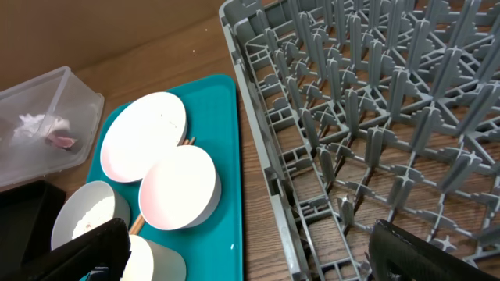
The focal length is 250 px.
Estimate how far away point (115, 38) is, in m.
0.65
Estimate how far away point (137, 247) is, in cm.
27.8
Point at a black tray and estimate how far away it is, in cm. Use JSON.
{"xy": [32, 203], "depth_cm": 51.1}
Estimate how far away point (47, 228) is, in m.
0.43
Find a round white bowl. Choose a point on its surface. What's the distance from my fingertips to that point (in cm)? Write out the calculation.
Where the fingertips would meet: pixel (247, 232), depth ≈ 9.5 cm
Round white bowl: pixel (180, 192), depth ≈ 37.9 cm
Forward = object depth - fingertip depth = 37.9 - 9.5 = 28.4 cm
Right of the fingertips ≈ -10.1 cm
Down from the fingertips ≈ 4.5 cm
Total distance = √(forward² + right² + down²) = √(28.4² + (-10.1)² + 4.5²) = 30.5 cm
